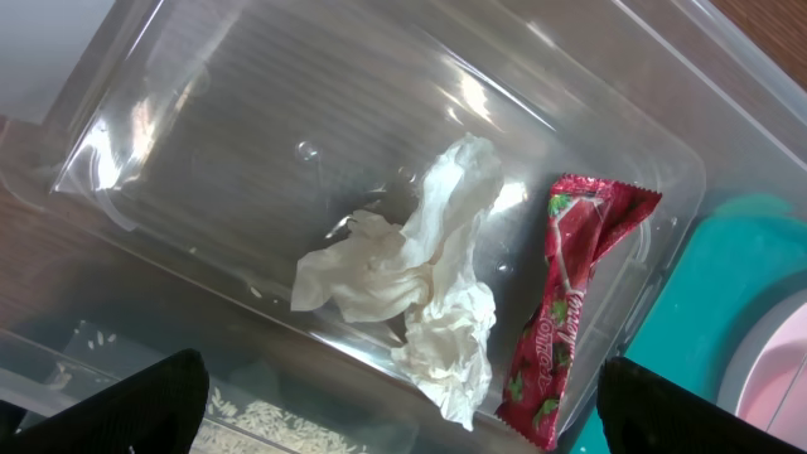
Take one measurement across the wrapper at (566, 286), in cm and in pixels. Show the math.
Physical span ~ 13.2 cm
Opposite edges: (508, 424), (611, 181)
Span in the image = sqrt((611 - 508)**2 + (424 - 181)**2) = 264 px
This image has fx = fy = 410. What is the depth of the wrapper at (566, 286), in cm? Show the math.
Depth = focal length * physical span / span in the image = 410 * 13.2 / 264 = 20.5 cm
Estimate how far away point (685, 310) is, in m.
0.26
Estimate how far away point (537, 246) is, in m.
0.23
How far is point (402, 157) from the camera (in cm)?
21.2
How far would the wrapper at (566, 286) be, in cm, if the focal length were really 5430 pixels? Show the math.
Depth = focal length * physical span / span in the image = 5430 * 13.2 / 264 = 271.5 cm
